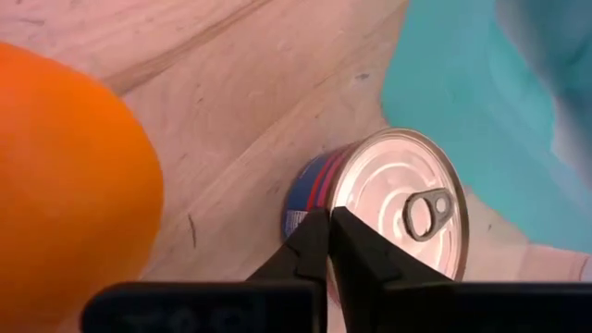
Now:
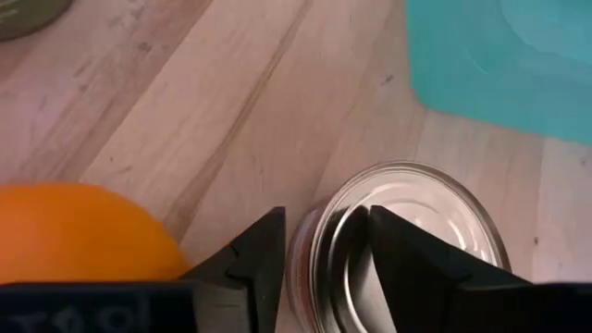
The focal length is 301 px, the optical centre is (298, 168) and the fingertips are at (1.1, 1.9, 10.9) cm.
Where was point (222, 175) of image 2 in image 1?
[155, 83]
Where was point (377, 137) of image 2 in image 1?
[333, 122]
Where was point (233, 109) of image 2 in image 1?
[199, 24]
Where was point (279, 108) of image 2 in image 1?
[247, 49]
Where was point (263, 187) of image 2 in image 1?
[194, 118]
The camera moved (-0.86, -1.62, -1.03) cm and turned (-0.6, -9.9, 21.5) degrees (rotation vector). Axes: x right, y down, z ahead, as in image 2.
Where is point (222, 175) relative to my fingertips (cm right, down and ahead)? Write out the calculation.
Match in image 1: (155, 83)
Lens distortion: small
Corrected for the turn = (155, 83) rotated by (0.6, 9.9, -21.5) degrees = (193, 131)
Disparity in y = 131 - 175 = -44 px
Pixels from centre = 131 - 168 = -37 px
Depth = (focal length · move down - pixels from centre · move ahead) / disparity = (301 · (-1.62) - (-37) · (-1.03)) / (-44) = (-487.62 - 38.11) / (-44) = -525.73 / (-44) = 11.9 cm
Right of the camera = (x - centre x) · depth / focal length = (222 - 298) · 11.9 / 301 = -3.0 cm
Down from the camera = (y - centre y) · depth / focal length = (175 - 168) · 11.9 / 301 = 0.3 cm
From the fingertips = (right, down, depth) - fingertips = (-3.0, 0.3, 11.9) - (1.1, 1.9, 10.9) = (-4.1, -1.6, 1.0) cm
Between the fingers? no
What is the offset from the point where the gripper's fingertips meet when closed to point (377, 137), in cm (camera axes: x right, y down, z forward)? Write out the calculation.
Match in image 1: (333, 122)
Lens distortion: small
Corrected for the turn = (333, 122) rotated by (0.6, 9.9, -21.5) degrees = (365, 98)
Disparity in y = 98 - 137 = -39 px
Pixels from centre = 98 - 168 = -70 px
Depth = (focal length · move down - pixels from centre · move ahead) / disparity = (301 · (-1.62) - (-70) · (-1.03)) / (-39) = (-487.62 - 72.1) / (-39) = -559.72 / (-39) = 14.4 cm
Right of the camera = (x - centre x) · depth / focal length = (377 - 298) · 14.4 / 301 = 3.8 cm
Down from the camera = (y - centre y) · depth / focal length = (137 - 168) · 14.4 / 301 = -1.5 cm
From the fingertips = (right, down, depth) - fingertips = (3.8, -1.5, 14.4) - (1.1, 1.9, 10.9) = (2.7, -3.4, 3.5) cm
Between the fingers? no
